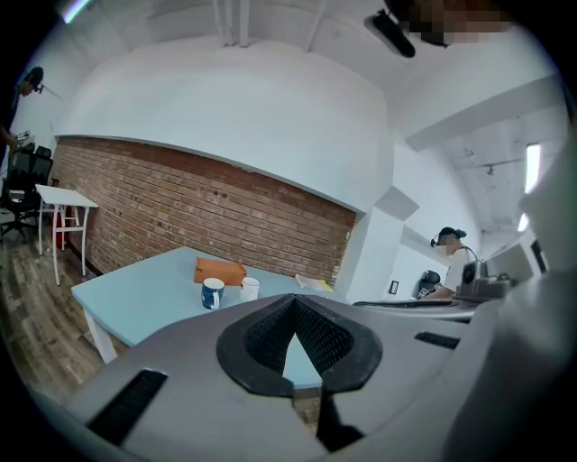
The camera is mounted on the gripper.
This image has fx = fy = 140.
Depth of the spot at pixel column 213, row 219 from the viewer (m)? 0.887 meters
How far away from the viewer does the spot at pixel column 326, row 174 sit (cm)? 88.4 centimeters
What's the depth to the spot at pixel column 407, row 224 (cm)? 105.2 centimeters
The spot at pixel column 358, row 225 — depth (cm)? 103.5 centimeters
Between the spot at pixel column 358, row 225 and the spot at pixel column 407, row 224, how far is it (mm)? 555 millimeters
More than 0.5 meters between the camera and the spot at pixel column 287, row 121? yes
